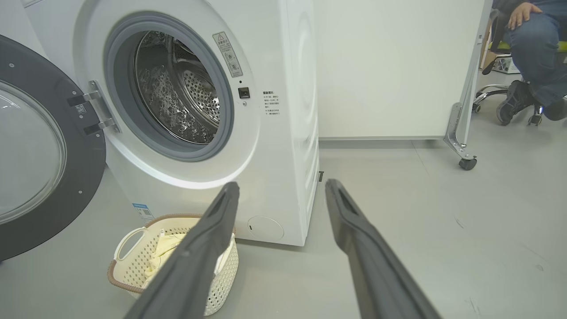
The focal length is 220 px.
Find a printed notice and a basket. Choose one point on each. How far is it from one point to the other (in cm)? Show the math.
Printed notice: pixel (270, 98), depth ≈ 41.6 cm
Basket: pixel (126, 275), depth ≈ 53.2 cm
Difference across the image ≈ 54.0 cm
Depth difference = 53.2 - 41.6 = 11.6 cm
Straight-line distance = √(difference across the image² + depth difference²) = √(54.0² + 11.6²) = 55.2 cm
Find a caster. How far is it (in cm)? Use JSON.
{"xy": [467, 164], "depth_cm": 85.5}
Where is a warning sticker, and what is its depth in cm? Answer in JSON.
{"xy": [221, 40], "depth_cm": 39.8}
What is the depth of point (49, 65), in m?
0.441
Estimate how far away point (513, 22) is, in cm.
94.4
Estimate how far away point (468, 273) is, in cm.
52.1
